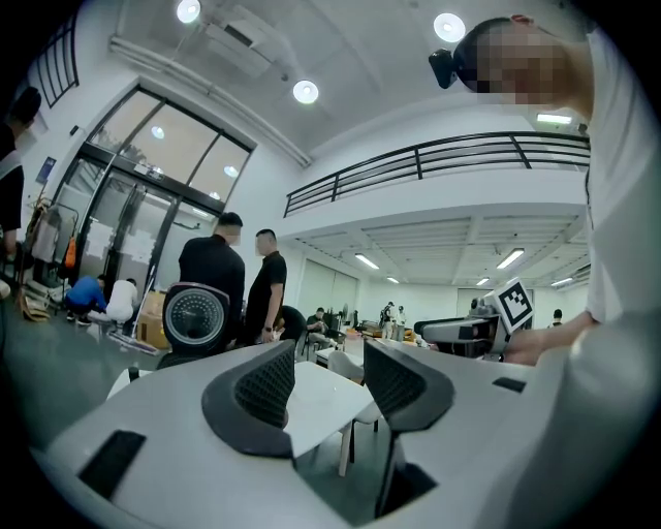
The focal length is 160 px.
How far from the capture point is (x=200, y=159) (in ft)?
7.706

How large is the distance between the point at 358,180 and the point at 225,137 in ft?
11.207

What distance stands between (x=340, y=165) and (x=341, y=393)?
3.756m

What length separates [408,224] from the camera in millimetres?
2432

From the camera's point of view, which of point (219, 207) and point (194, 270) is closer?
point (194, 270)

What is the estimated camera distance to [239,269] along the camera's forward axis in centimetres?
99.4

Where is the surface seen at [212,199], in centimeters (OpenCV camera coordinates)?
(-250.9, -134.9, 265.0)

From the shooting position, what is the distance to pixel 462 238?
2364 millimetres

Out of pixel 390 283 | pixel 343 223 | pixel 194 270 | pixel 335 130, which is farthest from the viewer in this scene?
pixel 390 283

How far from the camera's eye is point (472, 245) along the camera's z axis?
2210 millimetres

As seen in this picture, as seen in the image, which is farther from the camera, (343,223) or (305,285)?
(305,285)

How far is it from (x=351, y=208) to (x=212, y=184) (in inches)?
118.50

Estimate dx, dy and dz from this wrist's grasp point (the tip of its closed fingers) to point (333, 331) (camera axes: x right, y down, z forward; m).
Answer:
(0.019, 1.794, 3.974)

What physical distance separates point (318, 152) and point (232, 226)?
3.839m

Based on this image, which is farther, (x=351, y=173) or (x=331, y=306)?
(x=331, y=306)

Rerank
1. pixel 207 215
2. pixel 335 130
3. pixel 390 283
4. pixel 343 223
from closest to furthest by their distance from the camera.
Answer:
pixel 343 223
pixel 207 215
pixel 335 130
pixel 390 283

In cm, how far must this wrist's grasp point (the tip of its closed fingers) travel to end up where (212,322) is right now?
68.9

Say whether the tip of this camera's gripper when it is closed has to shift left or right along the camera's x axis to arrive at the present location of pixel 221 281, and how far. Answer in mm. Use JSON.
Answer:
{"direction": "left", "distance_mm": 730}

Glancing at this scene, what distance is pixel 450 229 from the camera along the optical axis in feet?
7.291

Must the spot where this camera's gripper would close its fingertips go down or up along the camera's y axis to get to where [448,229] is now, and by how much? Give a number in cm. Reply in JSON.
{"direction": "up", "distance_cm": 63.7}

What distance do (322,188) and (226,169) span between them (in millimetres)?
2296

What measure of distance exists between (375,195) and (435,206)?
2.624 ft

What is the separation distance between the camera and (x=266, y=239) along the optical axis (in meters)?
1.458

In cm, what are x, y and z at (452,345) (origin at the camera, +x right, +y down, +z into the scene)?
(19.1, 12.9, 19.3)

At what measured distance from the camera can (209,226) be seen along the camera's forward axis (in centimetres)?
267.1

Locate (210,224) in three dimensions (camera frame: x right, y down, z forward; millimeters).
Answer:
(-2519, -818, 2686)

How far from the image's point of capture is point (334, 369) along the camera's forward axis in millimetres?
1143
